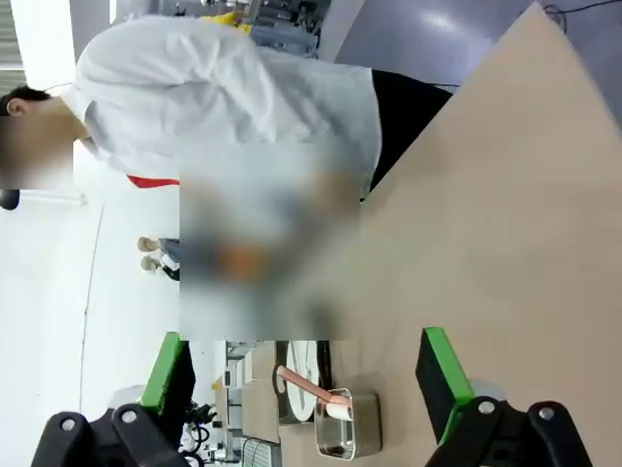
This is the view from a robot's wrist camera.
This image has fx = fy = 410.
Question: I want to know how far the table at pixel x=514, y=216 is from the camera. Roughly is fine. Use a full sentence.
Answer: The distance between the lens and the table at pixel x=514, y=216 is 416 mm.

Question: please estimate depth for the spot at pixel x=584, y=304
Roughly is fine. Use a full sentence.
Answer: In this image, the depth of the spot at pixel x=584, y=304 is roughly 313 mm.

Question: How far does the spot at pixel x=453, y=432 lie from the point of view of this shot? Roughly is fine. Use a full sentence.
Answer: The spot at pixel x=453, y=432 is at a depth of 87 mm.

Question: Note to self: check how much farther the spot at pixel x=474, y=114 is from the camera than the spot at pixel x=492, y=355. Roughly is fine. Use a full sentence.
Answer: Behind the spot at pixel x=492, y=355, at a greater camera distance, sits the spot at pixel x=474, y=114, by 72 mm.

